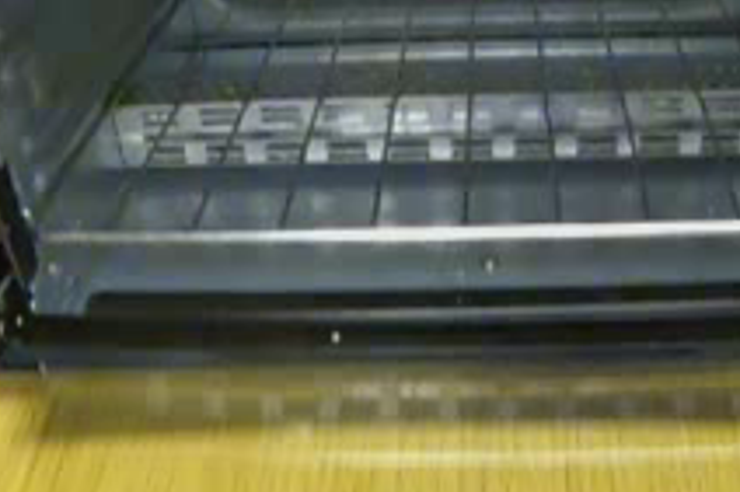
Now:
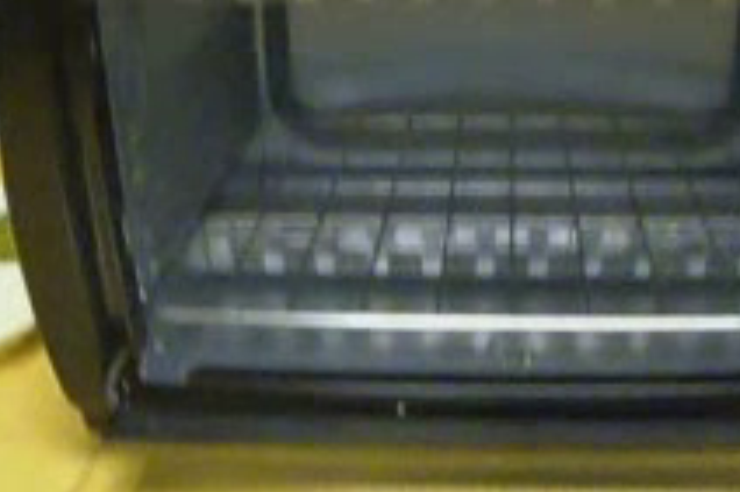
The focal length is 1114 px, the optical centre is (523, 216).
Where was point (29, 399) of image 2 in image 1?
out of view
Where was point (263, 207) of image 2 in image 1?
[181, 93]
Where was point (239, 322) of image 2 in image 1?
[152, 239]
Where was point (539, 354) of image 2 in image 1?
[505, 263]
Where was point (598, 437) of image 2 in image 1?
[573, 363]
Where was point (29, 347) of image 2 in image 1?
out of view
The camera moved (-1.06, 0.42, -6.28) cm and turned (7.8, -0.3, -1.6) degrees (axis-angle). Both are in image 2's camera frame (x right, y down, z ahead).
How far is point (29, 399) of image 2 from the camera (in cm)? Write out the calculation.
In image 1: out of view, so can't triangulate
Estimated depth ~ 38.6 cm
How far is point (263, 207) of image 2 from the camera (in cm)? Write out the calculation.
In image 1: (181, 93)
Lens distortion: too large to triangulate
Estimated depth ~ 44.9 cm
